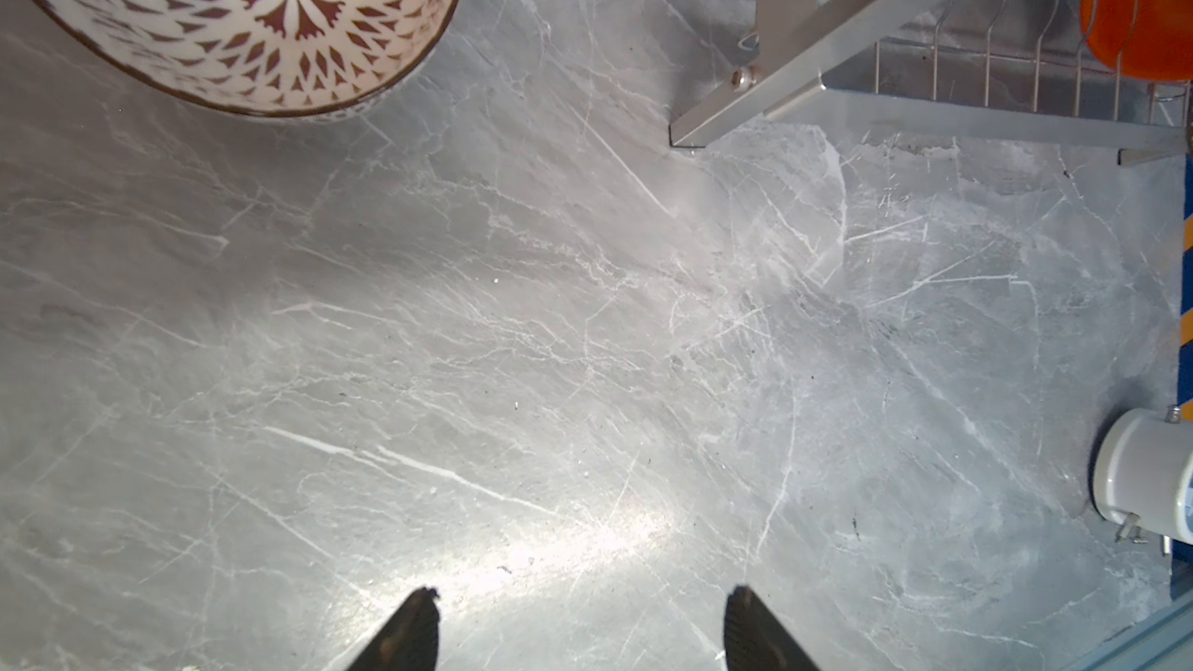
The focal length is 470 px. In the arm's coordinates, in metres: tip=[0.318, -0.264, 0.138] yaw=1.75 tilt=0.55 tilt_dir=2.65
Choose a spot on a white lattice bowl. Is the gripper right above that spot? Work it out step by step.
White lattice bowl: pixel (257, 26)
Spot straight below the gripper: (489, 458)
Error right in the picture ≈ -0.078 m
Error up in the picture ≈ 0.151 m
Picture right, in the arm's axes = (cos(yaw), sin(yaw)) = (cos(1.75), sin(1.75)) = (-0.178, 0.984)
Picture up, in the arm's axes = (-sin(yaw), cos(yaw)) = (-0.984, -0.178)
Move = error right × picture right + error up × picture up = -0.078 × (-0.178, 0.984) + 0.151 × (-0.984, -0.178) = (-0.135, -0.104) m
Goal = tip + move = (0.318, -0.264) + (-0.135, -0.104) = (0.183, -0.368) m
Distance to move = √((-0.135)² + (-0.104)²) = 0.170 m
Lined up (within 0.02 m)? 0.170 ≥ 0.02, so no
